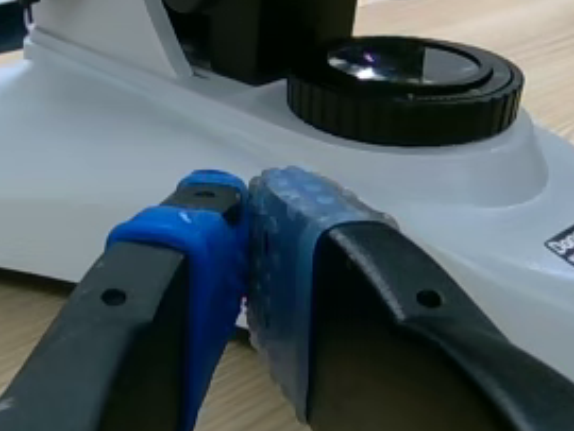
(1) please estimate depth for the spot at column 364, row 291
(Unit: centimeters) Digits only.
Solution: 10.0
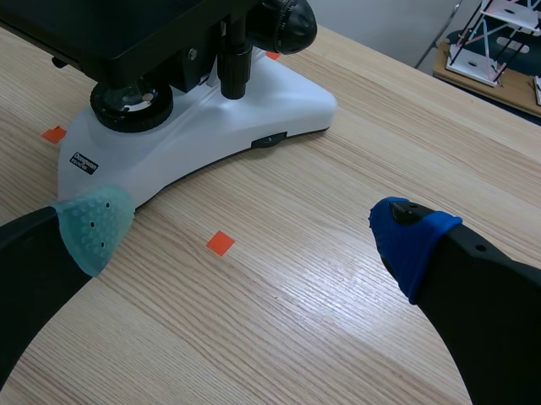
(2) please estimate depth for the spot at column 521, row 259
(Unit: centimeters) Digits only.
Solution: 33.5
